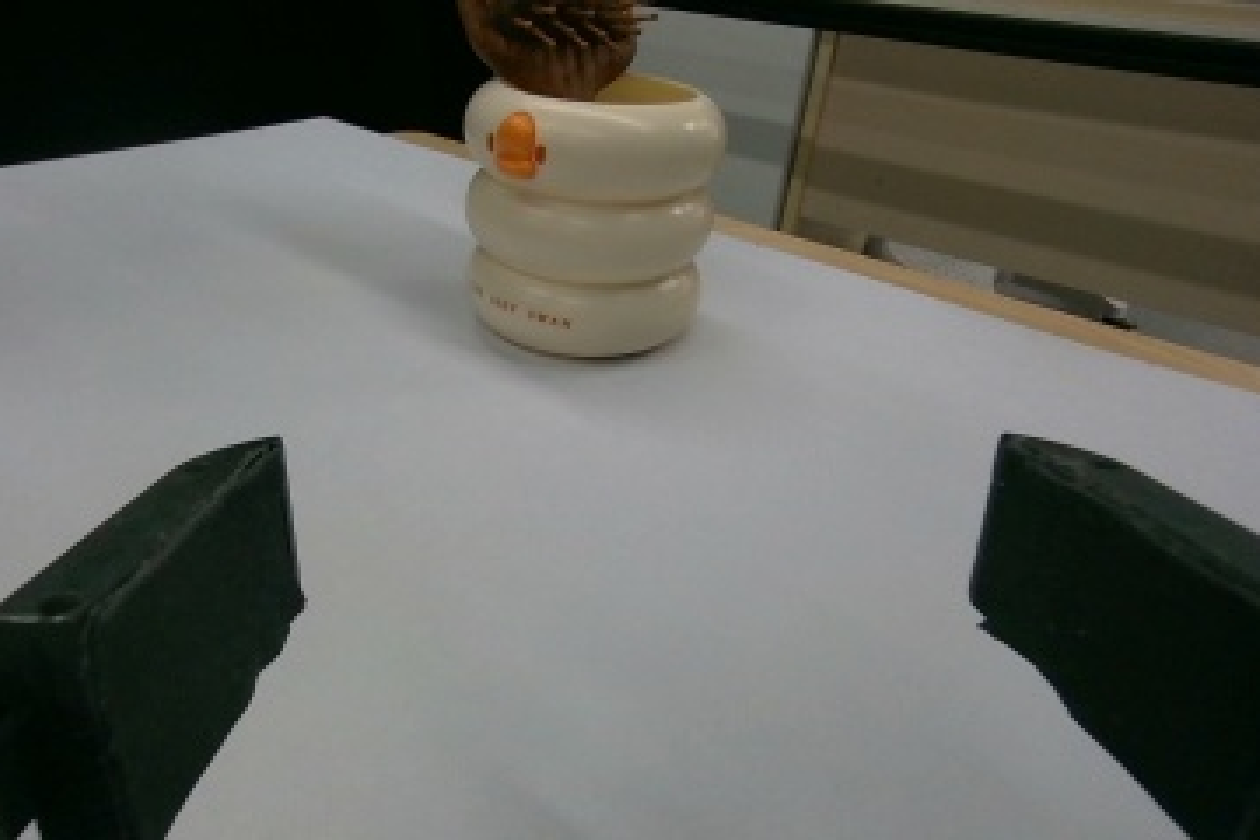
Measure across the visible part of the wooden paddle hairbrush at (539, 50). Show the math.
Actual span ≈ 6.4 cm
Endpoints: (477, 50), (635, 50)
Apparent span = 635 - 477 = 158 px
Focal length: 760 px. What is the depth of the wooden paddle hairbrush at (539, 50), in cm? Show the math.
Distance from the camera = focal length × actual span / apparent span = 760 × 6.4 / 158 = 30.8 cm
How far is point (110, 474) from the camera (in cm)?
23.4
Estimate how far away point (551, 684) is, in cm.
18.1
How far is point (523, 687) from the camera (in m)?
0.180
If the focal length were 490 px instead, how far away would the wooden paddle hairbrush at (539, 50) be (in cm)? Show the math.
Distance from the camera = focal length × actual span / apparent span = 490 × 6.4 / 158 = 19.8 cm
